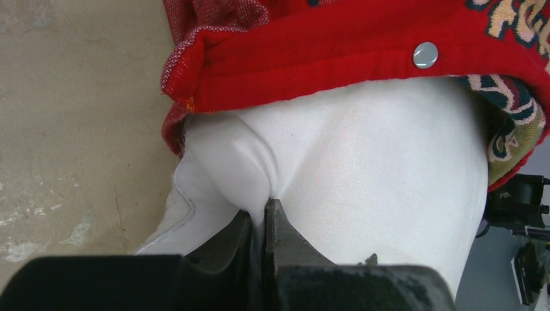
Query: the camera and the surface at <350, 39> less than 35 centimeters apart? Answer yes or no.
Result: Yes
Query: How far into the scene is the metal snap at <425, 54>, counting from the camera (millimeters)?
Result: 147 millimeters
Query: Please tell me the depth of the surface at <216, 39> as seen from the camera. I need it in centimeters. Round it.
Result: 13 centimeters
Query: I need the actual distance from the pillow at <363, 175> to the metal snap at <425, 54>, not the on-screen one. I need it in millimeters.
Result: 73 millimeters
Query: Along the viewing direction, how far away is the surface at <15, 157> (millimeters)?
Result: 206 millimeters
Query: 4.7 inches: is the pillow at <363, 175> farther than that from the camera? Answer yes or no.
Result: Yes
